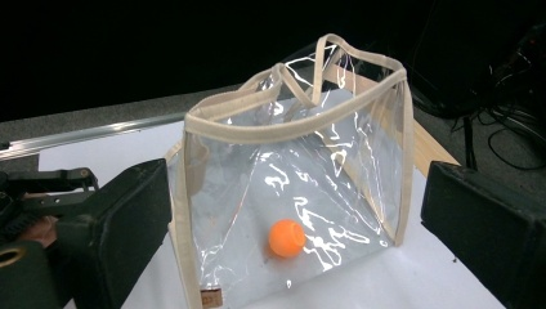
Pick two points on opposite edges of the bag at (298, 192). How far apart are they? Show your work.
Actual size: about 23.4 cm
Edges: (253, 78), (329, 269)
Size in the image = sqrt((329 - 253)^2 + (269 - 78)^2) = 206 px
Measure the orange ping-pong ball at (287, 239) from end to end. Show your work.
Actual size: about 4.0 cm
Edges: (287, 219), (287, 256)
Size in the image = 256 - 219 = 37 px
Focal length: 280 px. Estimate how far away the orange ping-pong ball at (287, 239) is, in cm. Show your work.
Distance = focal length * actual size / size in the image = 280 * 4.0 / 37 = 30.3 cm
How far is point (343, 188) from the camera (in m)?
0.39
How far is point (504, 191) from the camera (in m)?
0.07
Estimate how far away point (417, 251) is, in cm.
33.6
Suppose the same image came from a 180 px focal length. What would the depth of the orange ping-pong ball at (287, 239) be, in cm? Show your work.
Distance = focal length * actual size / size in the image = 180 * 4.0 / 37 = 19.5 cm
